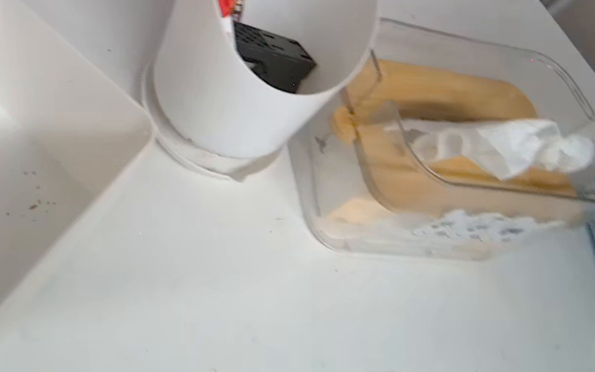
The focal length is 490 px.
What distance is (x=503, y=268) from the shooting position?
47.5 cm

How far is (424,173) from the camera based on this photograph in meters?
0.325

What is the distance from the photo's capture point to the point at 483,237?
40.3cm

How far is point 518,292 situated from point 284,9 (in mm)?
281

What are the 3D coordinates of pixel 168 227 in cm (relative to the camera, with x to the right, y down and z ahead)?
(-8.6, 2.6, 32.1)

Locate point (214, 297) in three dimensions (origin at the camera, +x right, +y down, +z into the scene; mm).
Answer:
(-55, 65, 319)

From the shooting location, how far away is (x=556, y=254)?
1.706 feet

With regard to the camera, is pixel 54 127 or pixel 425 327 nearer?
pixel 54 127

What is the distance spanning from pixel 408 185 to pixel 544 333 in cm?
19.9

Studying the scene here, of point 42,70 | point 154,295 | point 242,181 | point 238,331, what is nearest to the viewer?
point 42,70

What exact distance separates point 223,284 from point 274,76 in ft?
0.439

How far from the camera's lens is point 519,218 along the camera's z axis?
0.375m

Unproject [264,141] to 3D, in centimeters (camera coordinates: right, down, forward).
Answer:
(-2.4, -2.8, 32.8)

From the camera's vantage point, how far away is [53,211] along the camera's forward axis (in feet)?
0.919

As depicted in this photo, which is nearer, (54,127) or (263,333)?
(54,127)

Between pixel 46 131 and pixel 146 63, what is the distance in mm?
114

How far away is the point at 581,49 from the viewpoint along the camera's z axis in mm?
820

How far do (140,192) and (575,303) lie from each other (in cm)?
36.8

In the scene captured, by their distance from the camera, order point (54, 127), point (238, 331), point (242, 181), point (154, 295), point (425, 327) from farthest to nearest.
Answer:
point (425, 327) > point (242, 181) > point (238, 331) > point (154, 295) > point (54, 127)

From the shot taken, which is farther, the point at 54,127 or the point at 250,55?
the point at 250,55

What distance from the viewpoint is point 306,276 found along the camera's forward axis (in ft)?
1.198

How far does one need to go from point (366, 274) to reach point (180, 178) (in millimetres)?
148

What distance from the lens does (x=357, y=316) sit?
37.4 cm
